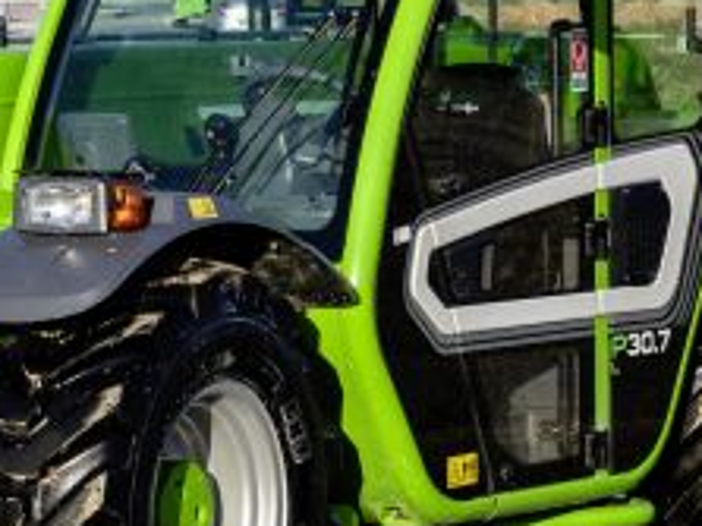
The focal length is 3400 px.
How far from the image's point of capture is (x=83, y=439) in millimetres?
7488

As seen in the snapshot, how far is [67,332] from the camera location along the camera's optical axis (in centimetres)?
772

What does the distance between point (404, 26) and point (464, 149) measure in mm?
430

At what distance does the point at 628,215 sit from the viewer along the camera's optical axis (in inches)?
377

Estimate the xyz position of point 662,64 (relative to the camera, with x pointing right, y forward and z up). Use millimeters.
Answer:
(895, 9846, 571)

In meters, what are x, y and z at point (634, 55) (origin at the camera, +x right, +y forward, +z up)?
(0.79, 9.61, 0.58)

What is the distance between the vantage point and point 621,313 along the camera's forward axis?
9508mm

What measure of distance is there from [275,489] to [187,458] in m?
0.25

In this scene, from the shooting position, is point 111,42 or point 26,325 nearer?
point 26,325

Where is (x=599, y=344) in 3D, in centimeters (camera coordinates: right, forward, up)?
(68, 939, -22)

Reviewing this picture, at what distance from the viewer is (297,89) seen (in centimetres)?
876

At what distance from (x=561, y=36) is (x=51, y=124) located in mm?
1407

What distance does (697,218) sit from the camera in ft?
32.3

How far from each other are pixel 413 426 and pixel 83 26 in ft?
4.78

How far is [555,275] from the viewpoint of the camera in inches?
366

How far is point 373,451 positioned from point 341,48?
3.47 feet

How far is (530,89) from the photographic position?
9214mm

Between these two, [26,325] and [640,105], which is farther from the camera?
[640,105]

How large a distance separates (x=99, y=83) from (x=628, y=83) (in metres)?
1.53

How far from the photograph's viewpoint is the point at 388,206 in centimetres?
860

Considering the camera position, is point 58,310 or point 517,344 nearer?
point 58,310
